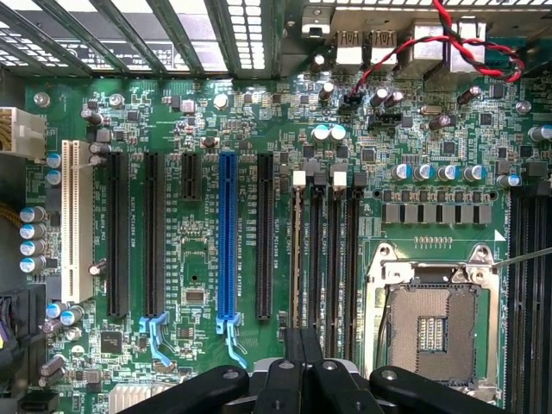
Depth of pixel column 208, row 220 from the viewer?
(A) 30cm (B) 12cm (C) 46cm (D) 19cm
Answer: D
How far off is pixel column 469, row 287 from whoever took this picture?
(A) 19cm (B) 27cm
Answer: A
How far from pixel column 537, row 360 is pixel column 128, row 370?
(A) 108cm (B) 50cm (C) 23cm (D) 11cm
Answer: C
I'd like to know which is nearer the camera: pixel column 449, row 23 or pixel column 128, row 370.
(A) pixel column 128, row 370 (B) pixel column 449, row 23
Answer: B
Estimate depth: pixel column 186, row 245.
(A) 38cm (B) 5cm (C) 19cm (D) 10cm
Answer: C
